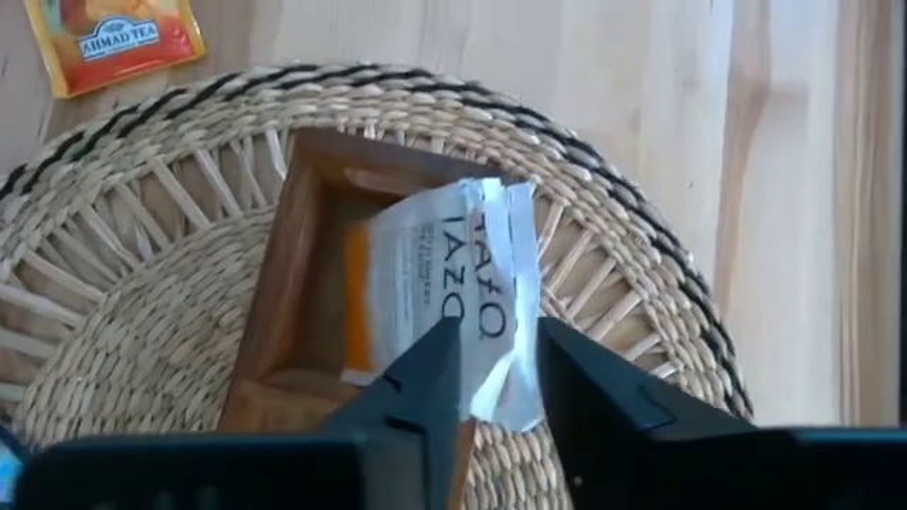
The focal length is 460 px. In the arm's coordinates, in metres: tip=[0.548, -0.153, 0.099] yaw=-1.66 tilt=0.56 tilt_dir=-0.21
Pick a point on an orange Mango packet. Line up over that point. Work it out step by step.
Orange Mango packet: pixel (108, 40)
Spot straight below the gripper: (500, 335)
Offset right in the image ≈ -0.165 m
Offset up in the image ≈ 0.130 m
Image right, in the arm's axes = (cos(yaw), sin(yaw)) = (cos(-1.66), sin(-1.66)) = (-0.089, -0.996)
Image up, in the arm's axes = (-sin(yaw), cos(yaw)) = (0.996, -0.089)
Move = offset right · image right + offset up · image up = -0.165 · (-0.089, -0.996) + 0.130 · (0.996, -0.089) = (0.144, 0.153) m
Target = tip + move = (0.548, -0.153) + (0.144, 0.153) = (0.692, 0.000) m
Length of the move = √(0.144² + 0.153²) = 0.210 m
Lined up to begin with (within 0.02 m)? 0.210 ≥ 0.02, so no
